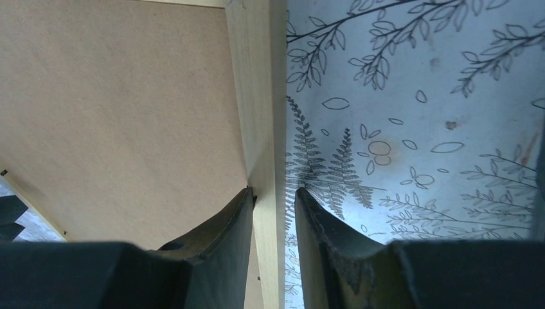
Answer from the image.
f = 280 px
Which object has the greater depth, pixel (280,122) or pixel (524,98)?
pixel (280,122)

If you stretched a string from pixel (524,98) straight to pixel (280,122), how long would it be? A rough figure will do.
3 inches

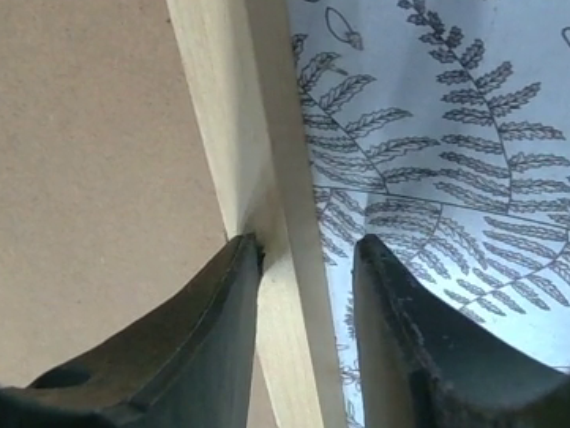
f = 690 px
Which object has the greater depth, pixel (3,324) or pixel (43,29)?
pixel (3,324)

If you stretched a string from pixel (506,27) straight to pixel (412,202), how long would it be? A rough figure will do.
2 inches

